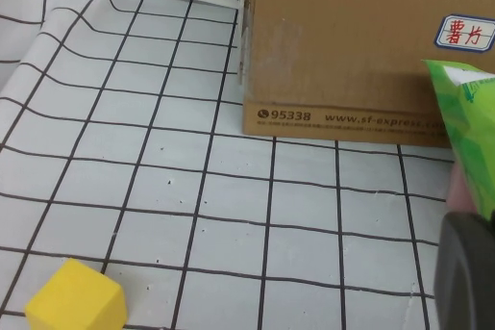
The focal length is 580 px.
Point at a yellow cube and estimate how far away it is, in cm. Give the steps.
Location: (79, 300)
Edge pixels: (37, 294), (123, 294)
Size in the image = 123 − 37 = 86 px
Physical size ≈ 4.5 cm
Depth = focal length × physical size / size in the image = 580 × 4.5 / 86 = 30.3 cm
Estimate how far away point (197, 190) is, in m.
0.421
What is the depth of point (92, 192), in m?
0.414
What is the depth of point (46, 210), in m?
0.399
